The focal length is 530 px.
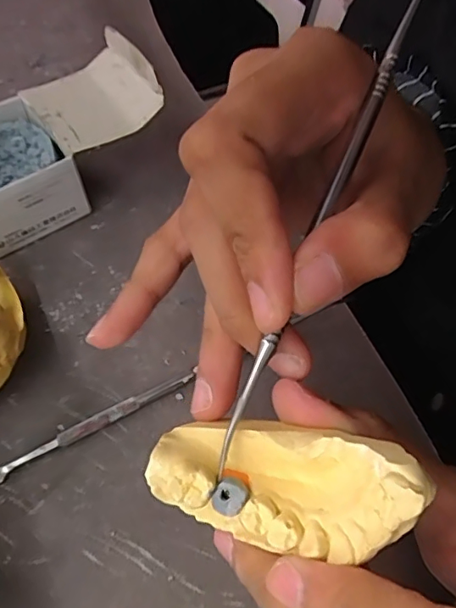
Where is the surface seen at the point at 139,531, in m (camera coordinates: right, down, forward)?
(-0.030, 0.078, 0.182)

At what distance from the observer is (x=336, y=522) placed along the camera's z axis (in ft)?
0.375

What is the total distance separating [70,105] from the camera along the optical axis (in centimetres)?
25.4

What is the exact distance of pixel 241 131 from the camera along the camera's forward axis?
0.117 meters

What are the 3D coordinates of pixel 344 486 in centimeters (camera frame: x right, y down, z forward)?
(2.6, 4.1, 11.7)

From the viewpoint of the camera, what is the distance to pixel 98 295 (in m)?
0.237

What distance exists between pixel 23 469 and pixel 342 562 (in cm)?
13.0

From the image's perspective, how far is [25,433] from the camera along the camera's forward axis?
202 millimetres

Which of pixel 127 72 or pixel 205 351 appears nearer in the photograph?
pixel 205 351

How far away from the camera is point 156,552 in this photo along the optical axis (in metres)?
0.178

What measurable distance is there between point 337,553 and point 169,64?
0.344 meters

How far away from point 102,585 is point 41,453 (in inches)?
2.00

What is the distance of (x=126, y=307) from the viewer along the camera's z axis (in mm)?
159

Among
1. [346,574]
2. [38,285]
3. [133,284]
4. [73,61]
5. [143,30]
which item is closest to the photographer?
[346,574]

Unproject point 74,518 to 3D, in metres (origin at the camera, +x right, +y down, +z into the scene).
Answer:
(-0.053, 0.074, 0.185)

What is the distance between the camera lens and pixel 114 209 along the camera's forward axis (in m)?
0.266

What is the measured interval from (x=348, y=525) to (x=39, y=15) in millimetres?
371

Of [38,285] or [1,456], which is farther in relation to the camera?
[38,285]

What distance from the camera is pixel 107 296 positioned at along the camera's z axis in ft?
0.776

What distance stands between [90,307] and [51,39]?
204 millimetres

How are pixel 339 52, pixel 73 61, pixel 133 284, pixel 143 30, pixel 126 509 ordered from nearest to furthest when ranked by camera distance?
1. pixel 339 52
2. pixel 133 284
3. pixel 126 509
4. pixel 73 61
5. pixel 143 30

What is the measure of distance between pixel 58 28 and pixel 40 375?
244 millimetres

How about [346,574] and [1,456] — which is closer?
[346,574]
